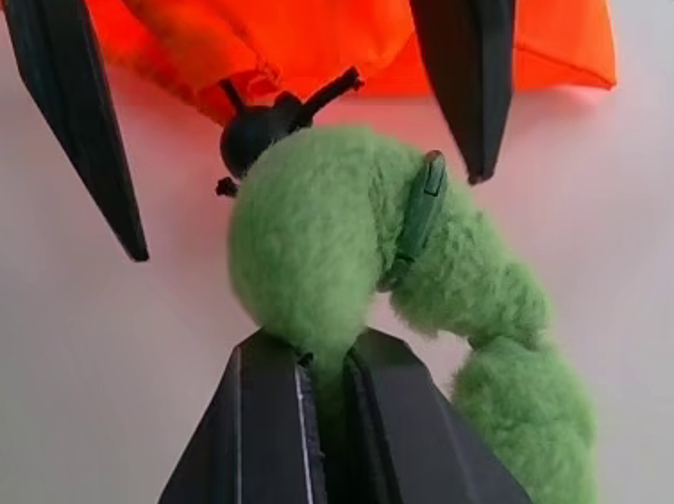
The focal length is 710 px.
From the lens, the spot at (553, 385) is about 10.1cm away.
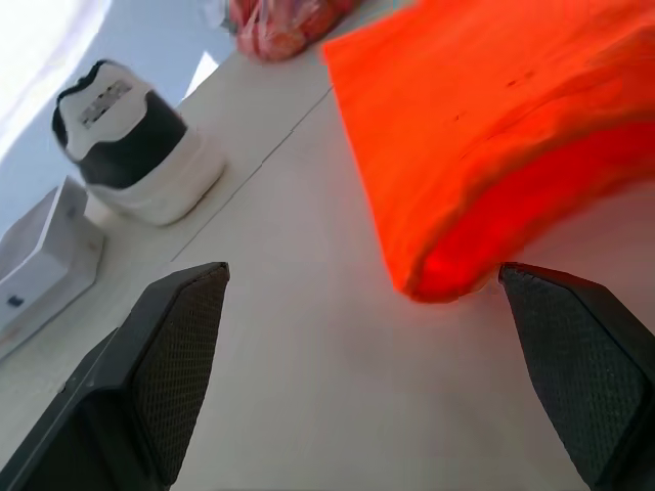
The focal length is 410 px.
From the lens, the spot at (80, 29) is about 71.2cm away.
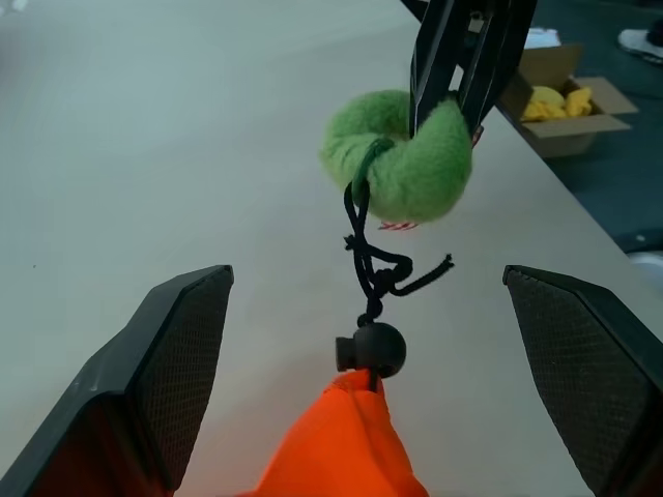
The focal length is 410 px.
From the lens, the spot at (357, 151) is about 13.0cm away.
